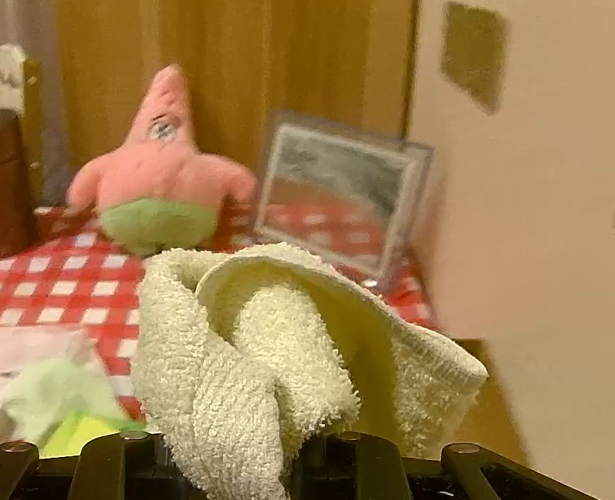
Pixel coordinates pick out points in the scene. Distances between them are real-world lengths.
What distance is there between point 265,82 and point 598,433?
0.605 m

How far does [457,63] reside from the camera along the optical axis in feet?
1.728

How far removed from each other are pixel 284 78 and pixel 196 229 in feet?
0.803

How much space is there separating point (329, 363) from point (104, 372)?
1.408ft

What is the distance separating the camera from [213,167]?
666mm

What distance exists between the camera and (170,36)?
67.2cm

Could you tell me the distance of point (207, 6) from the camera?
25.85 inches

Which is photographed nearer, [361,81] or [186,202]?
[186,202]

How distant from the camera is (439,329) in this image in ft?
1.916

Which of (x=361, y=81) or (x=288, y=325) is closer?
(x=288, y=325)

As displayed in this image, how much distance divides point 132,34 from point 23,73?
56.6cm

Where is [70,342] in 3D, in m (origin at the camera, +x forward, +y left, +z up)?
(0.479, 0.229, -0.089)

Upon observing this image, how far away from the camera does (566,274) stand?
0.323 metres

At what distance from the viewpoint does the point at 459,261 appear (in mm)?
540

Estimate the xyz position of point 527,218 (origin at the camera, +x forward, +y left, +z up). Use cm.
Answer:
(38.5, -16.9, 2.6)

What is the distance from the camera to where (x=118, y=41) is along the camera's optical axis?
0.668 meters

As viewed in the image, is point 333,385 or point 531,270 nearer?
point 333,385

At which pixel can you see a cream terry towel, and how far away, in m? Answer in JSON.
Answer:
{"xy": [275, 348], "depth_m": 0.107}
